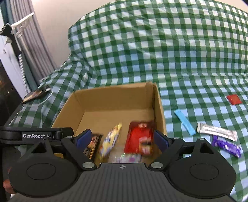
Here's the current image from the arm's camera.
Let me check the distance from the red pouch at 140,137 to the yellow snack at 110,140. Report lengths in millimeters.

80

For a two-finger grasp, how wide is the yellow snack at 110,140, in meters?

0.030

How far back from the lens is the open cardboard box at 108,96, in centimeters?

38.5

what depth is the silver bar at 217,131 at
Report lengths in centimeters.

27.2

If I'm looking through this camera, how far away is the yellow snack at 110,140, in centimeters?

30.4

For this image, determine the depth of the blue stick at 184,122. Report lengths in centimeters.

34.4

